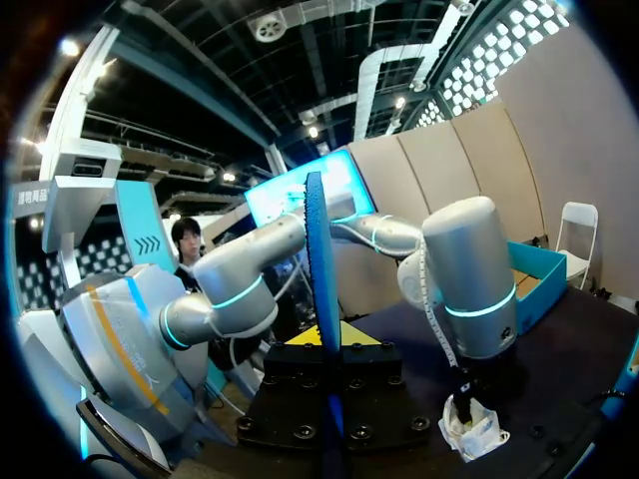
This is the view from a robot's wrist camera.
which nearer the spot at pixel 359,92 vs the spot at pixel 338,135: The spot at pixel 359,92.
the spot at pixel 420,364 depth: 1.8 feet.
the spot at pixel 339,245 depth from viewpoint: 6.7 feet.
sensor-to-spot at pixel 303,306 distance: 7.7 feet.
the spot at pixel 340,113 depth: 17.0 feet.
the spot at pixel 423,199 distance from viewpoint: 7.1 feet.
